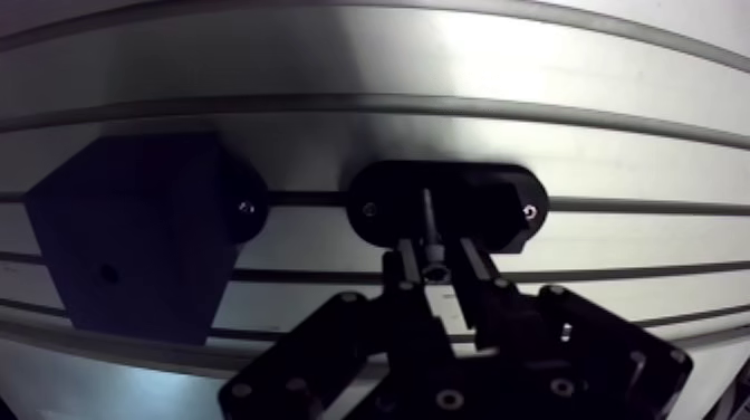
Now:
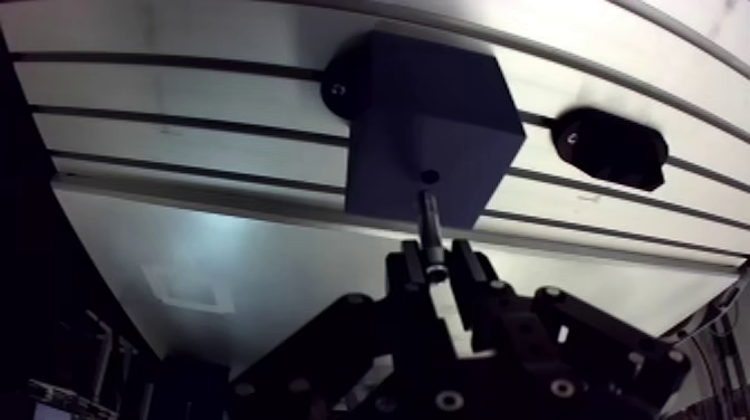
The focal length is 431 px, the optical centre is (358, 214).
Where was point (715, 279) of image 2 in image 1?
[731, 350]
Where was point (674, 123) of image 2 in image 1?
[537, 144]
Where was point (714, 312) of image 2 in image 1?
[744, 390]
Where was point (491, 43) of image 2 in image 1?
[210, 115]
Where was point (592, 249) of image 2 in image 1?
hidden
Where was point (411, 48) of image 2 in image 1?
[119, 144]
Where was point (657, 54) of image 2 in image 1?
[441, 48]
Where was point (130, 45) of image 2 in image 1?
out of view
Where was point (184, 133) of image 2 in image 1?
[19, 270]
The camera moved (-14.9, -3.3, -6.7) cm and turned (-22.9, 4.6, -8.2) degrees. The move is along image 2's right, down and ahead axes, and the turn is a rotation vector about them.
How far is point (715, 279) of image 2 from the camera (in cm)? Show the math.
Same point in image 1: (731, 350)
Lens distortion: too large to triangulate
Depth by eye ≈ 40.1 cm
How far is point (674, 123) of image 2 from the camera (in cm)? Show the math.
Same point in image 1: (537, 144)
Lens distortion: too large to triangulate
Depth by eye ≈ 24.8 cm
